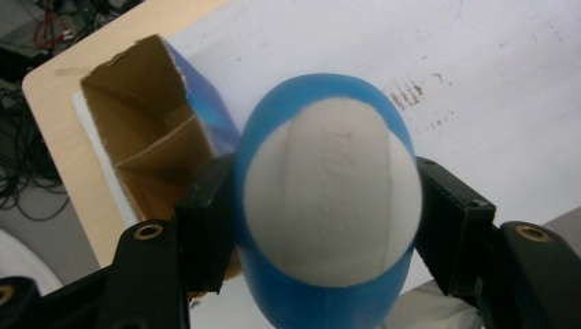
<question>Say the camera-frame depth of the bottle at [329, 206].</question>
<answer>67 millimeters</answer>
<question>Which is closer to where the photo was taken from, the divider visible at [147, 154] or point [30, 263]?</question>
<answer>the divider visible at [147, 154]</answer>
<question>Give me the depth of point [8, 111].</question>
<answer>1149 millimeters</answer>
